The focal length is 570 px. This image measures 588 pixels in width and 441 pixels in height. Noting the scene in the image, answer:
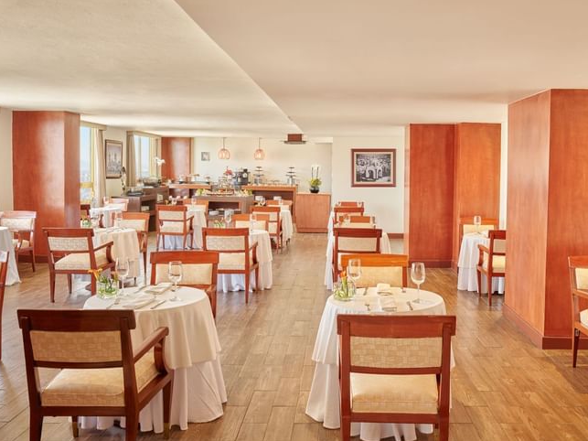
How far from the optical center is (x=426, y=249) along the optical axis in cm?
1011

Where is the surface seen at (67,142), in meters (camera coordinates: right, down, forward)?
(-3.97, -1.37, 10.07)

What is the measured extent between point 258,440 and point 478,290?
17.2 ft

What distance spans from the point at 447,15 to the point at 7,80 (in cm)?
557

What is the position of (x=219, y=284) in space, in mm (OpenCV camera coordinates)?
(-1052, 904, 8140)

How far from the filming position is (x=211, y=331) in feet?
12.5

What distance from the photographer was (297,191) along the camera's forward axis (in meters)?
18.2

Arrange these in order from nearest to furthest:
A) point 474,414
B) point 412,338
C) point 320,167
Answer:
point 412,338, point 474,414, point 320,167

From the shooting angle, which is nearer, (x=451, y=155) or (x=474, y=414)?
(x=474, y=414)

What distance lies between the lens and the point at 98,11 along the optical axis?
3732 mm

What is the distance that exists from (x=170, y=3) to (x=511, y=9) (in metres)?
2.02

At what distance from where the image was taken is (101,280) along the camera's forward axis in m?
3.90

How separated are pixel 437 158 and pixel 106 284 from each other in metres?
7.35

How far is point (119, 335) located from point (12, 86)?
5.53m

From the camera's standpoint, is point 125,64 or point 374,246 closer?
point 125,64

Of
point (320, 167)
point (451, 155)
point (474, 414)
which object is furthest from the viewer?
point (320, 167)

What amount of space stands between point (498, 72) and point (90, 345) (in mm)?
3678

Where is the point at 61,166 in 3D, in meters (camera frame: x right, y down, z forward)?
(-4.04, -0.93, 10.01)

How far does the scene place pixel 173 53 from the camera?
501 centimetres

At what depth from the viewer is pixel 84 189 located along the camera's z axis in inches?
527

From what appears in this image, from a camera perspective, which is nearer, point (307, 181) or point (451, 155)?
point (451, 155)

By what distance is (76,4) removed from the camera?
3.56 meters

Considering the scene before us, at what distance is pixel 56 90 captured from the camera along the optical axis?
7413 mm
